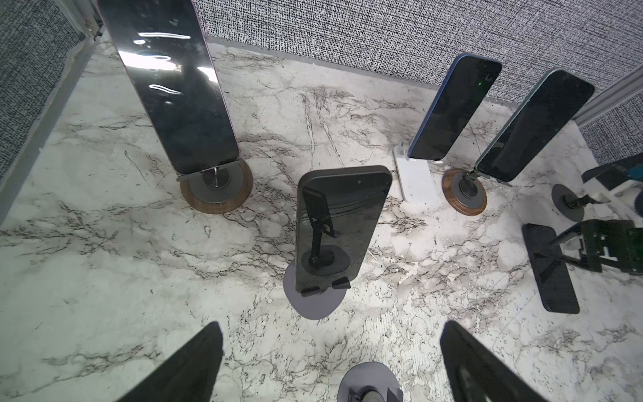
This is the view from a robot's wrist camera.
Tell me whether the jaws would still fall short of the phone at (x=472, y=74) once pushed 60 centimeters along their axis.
No
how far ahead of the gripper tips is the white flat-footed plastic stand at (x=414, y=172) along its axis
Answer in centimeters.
It's 32.9 centimeters.
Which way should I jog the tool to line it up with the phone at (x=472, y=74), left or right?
right
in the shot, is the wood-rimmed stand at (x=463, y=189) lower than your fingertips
No.
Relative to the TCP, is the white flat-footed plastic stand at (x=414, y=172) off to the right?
Yes
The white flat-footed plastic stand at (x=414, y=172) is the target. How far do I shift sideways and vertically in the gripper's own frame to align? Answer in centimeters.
Move the gripper 15.6 centimeters to the right and 4.5 centimeters down.
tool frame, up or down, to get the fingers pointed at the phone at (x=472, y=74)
In the gripper frame, pointing straight at the phone at (x=472, y=74) requires the gripper to move up.
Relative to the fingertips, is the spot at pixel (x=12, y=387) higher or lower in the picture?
The spot at pixel (x=12, y=387) is lower in the picture.
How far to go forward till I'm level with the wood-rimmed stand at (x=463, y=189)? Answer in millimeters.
Around 322 millimeters to go.
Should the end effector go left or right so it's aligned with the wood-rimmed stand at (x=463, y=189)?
Easy: right.
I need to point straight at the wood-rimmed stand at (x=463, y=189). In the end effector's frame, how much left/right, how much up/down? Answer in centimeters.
Aligning the claw with the wood-rimmed stand at (x=463, y=189) in the gripper's own frame takes 24.9 centimeters to the right and 7.3 centimeters down.
